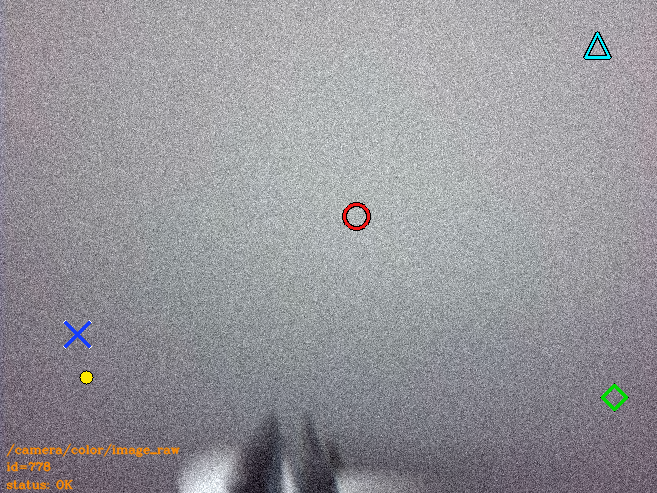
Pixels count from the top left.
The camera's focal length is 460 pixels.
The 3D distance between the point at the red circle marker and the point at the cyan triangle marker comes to 42.4 cm.
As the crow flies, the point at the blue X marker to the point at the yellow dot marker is 8.7 cm.
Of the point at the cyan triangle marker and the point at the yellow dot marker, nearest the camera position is the point at the cyan triangle marker.
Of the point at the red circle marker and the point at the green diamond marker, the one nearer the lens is the point at the red circle marker.
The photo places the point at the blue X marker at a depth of 81.1 cm.
